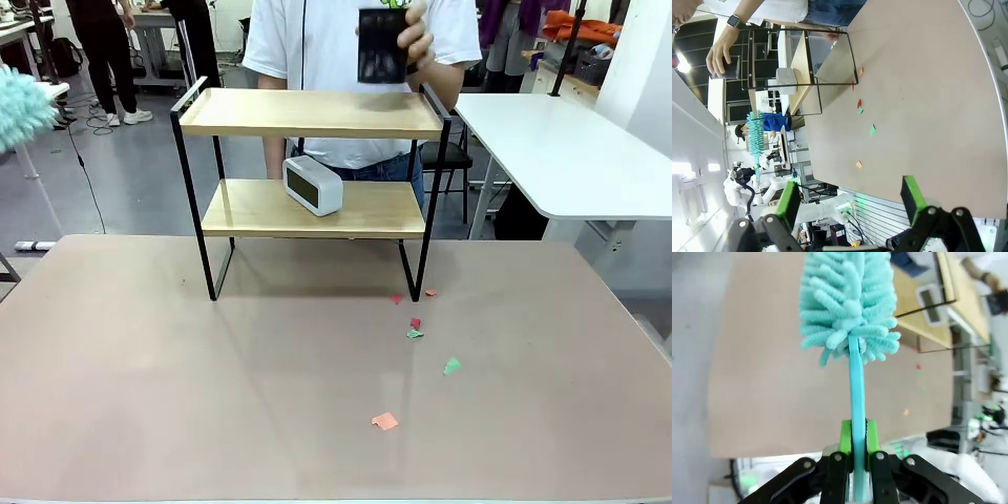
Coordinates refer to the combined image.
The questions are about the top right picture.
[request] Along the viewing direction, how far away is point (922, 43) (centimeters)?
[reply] That's 34.3 cm.
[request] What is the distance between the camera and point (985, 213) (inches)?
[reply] Roughly 9.4 in from the viewpoint.
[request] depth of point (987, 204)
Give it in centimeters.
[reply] Roughly 23.8 cm from the viewpoint.
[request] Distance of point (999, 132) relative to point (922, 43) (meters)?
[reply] Around 0.235 m, point to point.
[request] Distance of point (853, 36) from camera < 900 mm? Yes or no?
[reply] yes
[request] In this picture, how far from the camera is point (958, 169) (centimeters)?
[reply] Close to 30.0 cm.
